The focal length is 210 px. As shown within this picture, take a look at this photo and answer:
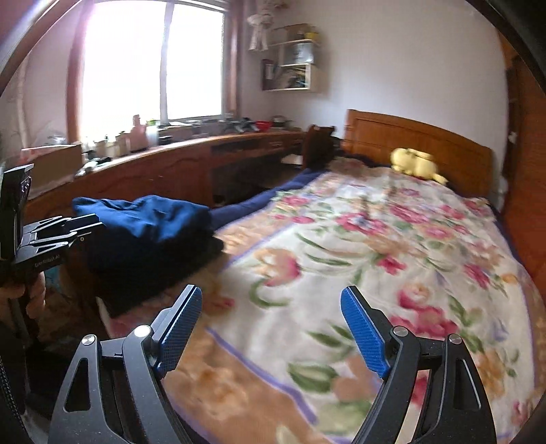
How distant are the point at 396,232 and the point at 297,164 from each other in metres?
1.06

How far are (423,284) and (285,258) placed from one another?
1.149ft

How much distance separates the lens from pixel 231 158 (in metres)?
1.27

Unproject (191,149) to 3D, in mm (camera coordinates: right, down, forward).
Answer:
(-447, -458, 1029)

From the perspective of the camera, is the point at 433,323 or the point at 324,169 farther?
the point at 324,169

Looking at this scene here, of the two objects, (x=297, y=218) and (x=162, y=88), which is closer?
(x=297, y=218)

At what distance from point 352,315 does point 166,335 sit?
3.61 inches

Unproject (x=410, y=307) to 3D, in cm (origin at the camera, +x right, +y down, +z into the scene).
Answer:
(28.1, 15.2, 34.3)

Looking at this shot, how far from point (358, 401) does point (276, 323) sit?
0.18m

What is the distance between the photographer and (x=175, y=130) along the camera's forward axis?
3.986ft

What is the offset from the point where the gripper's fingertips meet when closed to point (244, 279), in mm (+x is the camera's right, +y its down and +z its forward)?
(-59, 60, 293)

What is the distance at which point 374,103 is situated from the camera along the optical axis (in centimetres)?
138.8

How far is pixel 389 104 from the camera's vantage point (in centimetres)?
131.6

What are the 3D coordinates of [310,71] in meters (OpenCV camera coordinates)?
(0.332, -1.412, 1.420)

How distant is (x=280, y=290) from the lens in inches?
15.64

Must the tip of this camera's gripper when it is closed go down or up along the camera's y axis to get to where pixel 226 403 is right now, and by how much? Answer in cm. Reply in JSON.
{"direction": "down", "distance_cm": 17.9}

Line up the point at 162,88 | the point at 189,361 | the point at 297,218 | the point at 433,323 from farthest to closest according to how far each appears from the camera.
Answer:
the point at 162,88 → the point at 297,218 → the point at 433,323 → the point at 189,361

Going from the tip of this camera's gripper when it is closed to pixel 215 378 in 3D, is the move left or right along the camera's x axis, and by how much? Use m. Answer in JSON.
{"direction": "left", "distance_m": 0.079}

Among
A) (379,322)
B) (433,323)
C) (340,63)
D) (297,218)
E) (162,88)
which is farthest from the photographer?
(340,63)

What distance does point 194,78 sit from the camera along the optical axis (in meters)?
1.26

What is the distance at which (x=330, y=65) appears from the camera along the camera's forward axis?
141.2 cm

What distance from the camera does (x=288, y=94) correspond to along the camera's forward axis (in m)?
1.77

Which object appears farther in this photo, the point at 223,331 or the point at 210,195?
the point at 210,195

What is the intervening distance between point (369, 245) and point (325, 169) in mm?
866

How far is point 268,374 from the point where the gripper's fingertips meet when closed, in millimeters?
194

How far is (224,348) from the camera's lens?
10.85 inches

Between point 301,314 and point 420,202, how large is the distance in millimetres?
1007
